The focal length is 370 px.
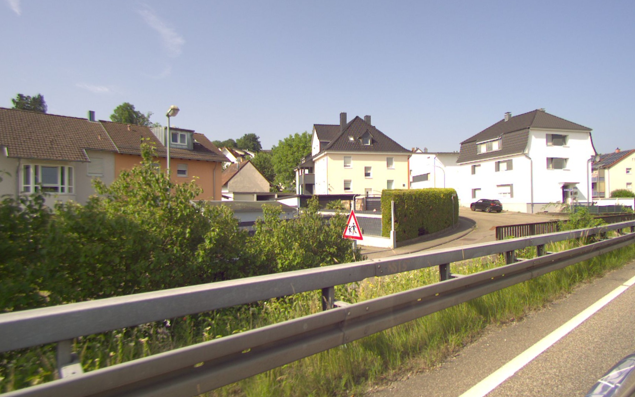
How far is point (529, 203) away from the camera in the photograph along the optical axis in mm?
43562

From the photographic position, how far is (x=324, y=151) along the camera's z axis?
43419 mm

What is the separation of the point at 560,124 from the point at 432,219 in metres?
30.1

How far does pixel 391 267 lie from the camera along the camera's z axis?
1723 centimetres

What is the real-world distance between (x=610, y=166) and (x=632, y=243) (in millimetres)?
74033

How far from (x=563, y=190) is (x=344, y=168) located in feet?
88.5

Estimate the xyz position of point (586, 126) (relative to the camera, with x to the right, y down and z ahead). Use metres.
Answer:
(33.38, -8.53, 45.80)

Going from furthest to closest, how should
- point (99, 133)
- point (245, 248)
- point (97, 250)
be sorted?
point (99, 133), point (245, 248), point (97, 250)

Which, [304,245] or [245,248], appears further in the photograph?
[304,245]

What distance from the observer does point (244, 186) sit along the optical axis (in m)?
48.5

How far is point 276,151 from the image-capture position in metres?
78.2

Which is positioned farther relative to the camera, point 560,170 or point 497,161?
point 497,161

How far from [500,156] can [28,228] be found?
169 feet

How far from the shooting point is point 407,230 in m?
23.8

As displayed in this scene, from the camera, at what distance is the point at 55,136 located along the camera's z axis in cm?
2407

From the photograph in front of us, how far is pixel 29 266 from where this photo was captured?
4041mm

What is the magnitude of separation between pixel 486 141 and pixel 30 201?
53.8 meters

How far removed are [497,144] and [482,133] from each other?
14.2 ft

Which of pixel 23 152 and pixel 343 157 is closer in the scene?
pixel 23 152

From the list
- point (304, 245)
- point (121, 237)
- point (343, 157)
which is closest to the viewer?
point (121, 237)

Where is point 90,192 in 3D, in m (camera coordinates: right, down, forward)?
(-15.45, -0.39, 24.93)

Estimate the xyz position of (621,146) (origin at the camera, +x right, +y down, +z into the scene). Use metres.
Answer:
(58.98, -9.67, 71.66)

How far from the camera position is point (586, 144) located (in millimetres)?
46075
